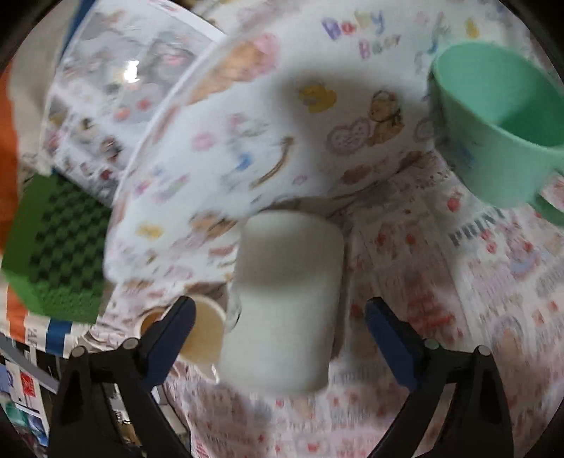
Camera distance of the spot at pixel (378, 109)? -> approx. 0.094 m
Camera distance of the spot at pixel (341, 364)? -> approx. 0.145 m
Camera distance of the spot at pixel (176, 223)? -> approx. 0.135 m
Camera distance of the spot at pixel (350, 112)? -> approx. 0.093 m
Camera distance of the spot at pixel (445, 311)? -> approx. 0.109 m
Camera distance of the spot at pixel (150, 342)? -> approx. 0.065 m
